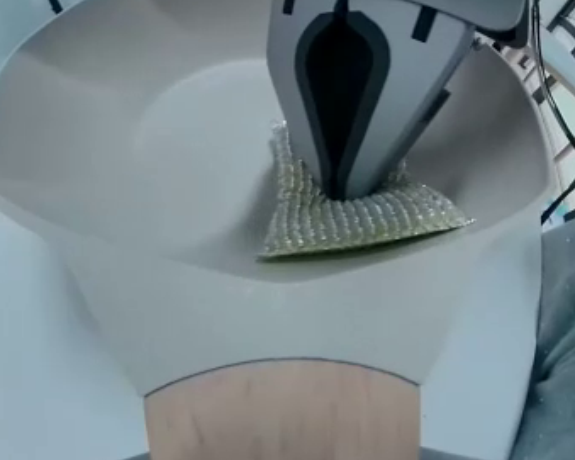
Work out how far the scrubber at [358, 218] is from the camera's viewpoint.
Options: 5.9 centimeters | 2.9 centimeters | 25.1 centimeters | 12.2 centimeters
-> 12.2 centimeters
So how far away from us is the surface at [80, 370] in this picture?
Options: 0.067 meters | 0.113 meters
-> 0.113 meters
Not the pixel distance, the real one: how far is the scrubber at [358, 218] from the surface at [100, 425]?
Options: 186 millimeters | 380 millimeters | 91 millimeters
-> 186 millimeters
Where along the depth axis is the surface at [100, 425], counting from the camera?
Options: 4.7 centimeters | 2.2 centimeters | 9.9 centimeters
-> 9.9 centimeters
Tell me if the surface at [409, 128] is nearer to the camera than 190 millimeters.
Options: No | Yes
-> Yes
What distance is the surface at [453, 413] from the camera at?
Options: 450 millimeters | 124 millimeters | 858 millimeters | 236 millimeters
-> 124 millimeters
